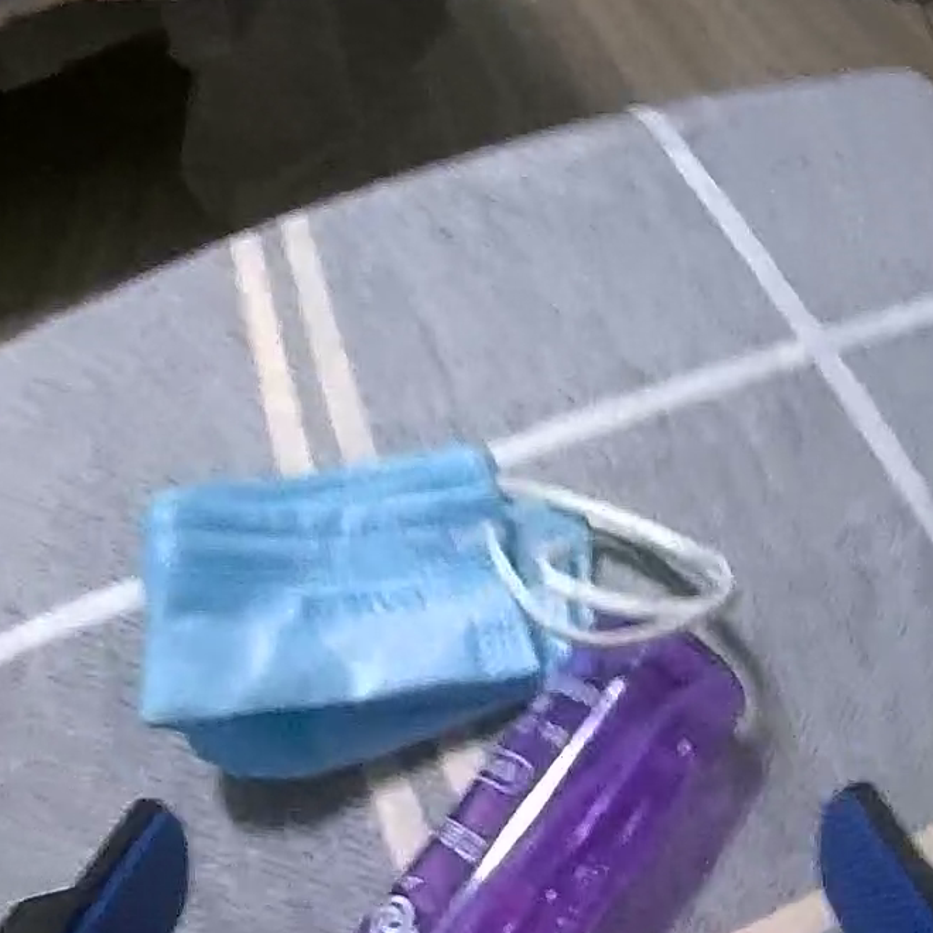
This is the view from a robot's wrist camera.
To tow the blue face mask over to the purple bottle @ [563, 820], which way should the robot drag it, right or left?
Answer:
right
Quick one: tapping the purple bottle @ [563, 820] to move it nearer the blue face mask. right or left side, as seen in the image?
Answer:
right
